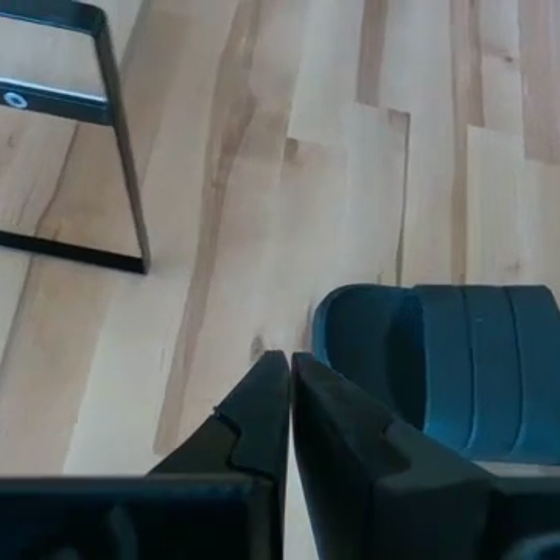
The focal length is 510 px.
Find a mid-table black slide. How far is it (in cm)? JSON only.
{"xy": [528, 386], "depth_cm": 24.1}
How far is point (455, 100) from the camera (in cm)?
37.9
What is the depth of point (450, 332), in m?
0.26
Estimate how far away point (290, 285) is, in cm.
31.2
